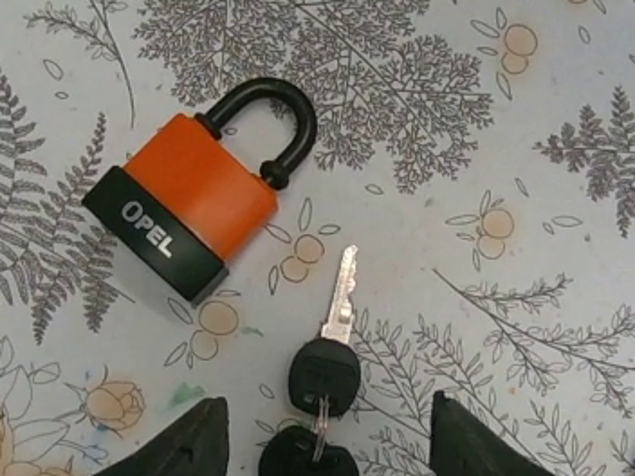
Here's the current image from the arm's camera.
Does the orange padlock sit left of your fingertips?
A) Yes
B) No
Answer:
A)
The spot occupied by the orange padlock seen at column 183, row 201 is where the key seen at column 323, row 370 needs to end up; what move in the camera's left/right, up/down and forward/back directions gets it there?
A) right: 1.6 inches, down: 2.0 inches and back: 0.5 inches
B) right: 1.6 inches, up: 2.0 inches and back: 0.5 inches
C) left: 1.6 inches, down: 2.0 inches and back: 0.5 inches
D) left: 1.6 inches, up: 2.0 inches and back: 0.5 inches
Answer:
D)
